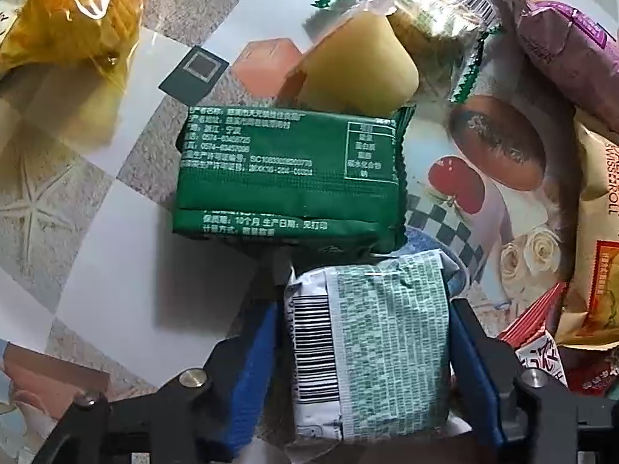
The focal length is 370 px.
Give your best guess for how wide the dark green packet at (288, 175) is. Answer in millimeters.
41mm
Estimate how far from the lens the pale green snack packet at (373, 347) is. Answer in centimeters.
10.5cm
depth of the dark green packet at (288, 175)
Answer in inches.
4.3in
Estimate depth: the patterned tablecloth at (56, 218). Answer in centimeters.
11.0cm
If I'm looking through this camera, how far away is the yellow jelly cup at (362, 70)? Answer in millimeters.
116mm
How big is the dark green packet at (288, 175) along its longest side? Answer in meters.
0.070m
